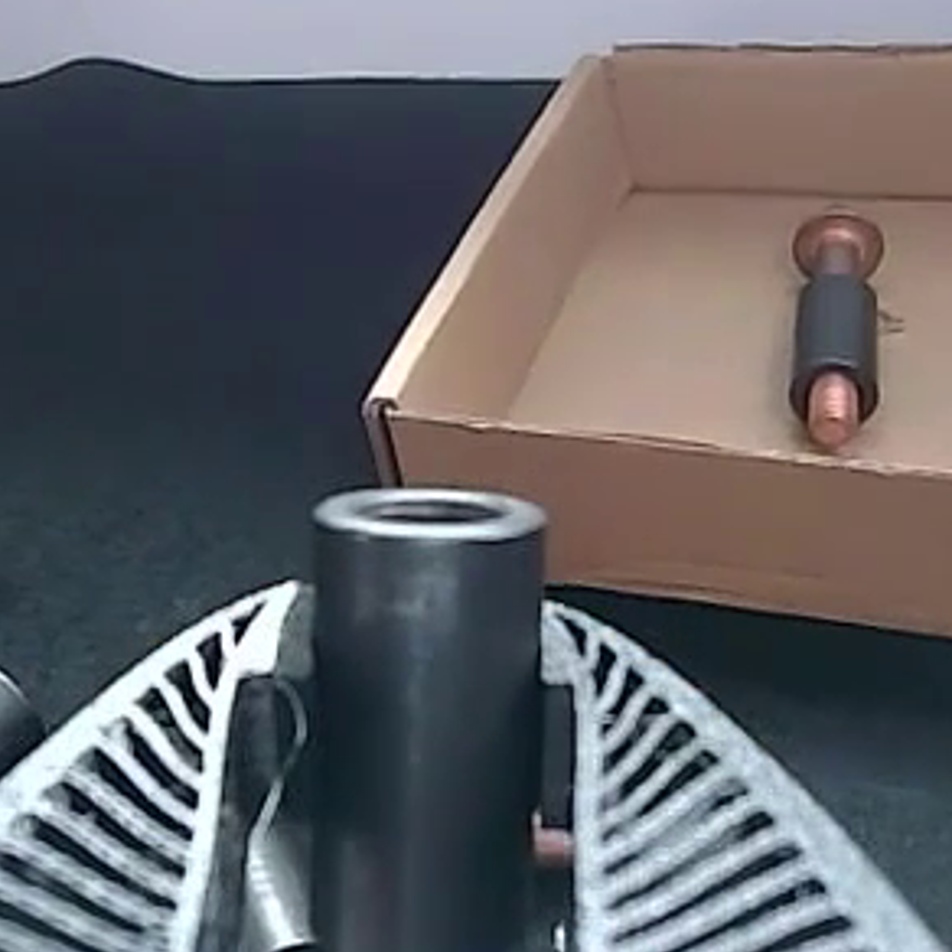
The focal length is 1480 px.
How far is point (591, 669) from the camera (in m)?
0.123
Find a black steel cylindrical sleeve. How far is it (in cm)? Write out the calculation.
Location: (428, 572)
Edge pixels: (318, 732), (540, 735)
Size in the image = sqrt((540 - 318)^2 + (735 - 732)^2) = 222 px
Physical size: about 1.8 cm
Distance from the camera = focal length * physical size / size in the image = 1480 * 1.8 / 222 = 12.0 cm
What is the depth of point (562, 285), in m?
0.373
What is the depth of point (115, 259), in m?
0.454
